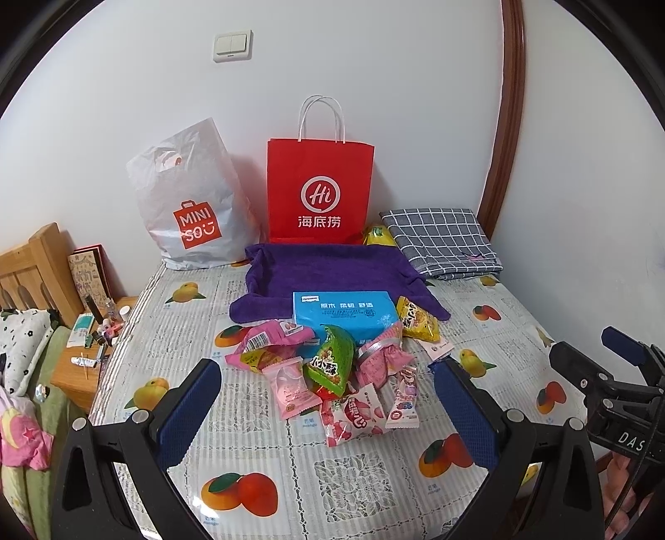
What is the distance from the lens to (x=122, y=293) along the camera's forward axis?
0.678 meters

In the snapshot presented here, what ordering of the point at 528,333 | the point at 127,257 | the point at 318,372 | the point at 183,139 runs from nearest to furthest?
the point at 318,372 → the point at 183,139 → the point at 528,333 → the point at 127,257

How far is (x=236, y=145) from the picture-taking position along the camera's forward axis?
51.2 cm

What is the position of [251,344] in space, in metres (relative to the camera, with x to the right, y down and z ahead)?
(-0.089, 0.065, 0.283)

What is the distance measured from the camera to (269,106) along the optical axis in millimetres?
470

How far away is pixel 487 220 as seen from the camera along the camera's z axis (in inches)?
28.56

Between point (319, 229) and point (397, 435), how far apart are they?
44.9cm

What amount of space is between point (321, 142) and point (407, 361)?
0.435 m

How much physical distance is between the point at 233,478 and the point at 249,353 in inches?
5.85

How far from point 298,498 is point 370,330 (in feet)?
0.783

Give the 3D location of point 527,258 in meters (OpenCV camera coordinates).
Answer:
(0.610, -0.092, 0.600)

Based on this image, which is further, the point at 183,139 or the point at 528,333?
the point at 528,333

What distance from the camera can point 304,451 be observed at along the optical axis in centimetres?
24.6

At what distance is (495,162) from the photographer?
617 millimetres

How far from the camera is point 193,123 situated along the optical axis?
451 mm

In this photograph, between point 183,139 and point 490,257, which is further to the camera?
point 490,257

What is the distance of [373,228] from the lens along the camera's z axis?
0.645 meters

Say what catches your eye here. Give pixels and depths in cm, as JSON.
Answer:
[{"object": "table", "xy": [366, 478], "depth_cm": 22.2}, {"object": "blue box", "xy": [343, 312], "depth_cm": 36.3}]
